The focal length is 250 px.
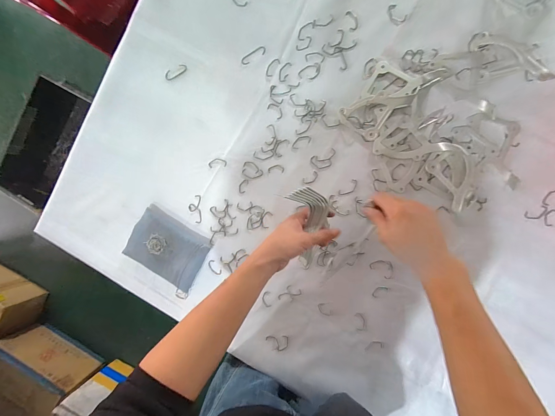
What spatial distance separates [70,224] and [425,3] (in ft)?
2.900

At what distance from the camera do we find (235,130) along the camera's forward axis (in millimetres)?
538

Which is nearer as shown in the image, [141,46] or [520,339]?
[520,339]

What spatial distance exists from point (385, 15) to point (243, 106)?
1.065 feet

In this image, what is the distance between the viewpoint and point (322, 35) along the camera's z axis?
507 mm

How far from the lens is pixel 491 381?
0.241 meters

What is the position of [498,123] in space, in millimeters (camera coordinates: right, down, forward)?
(406, -156, 467)

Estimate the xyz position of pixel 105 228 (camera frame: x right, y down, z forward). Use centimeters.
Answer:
(-39.6, 4.8, 58.1)

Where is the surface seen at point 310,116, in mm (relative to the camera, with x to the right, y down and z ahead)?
(68, -186, 514)

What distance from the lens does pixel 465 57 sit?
47.5 cm

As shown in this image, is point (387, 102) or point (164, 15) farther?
point (164, 15)

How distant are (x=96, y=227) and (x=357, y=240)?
582 millimetres

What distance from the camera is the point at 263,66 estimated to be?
1.716 feet

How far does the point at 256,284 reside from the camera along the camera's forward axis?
1.087ft

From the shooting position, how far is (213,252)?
542 millimetres

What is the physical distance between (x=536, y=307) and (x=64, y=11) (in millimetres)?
1308

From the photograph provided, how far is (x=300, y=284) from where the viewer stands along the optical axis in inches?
20.48

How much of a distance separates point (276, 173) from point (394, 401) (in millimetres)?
522

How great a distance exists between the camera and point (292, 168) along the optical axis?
52.2 cm

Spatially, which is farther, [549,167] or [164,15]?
[164,15]

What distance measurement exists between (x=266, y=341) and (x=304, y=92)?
520 millimetres
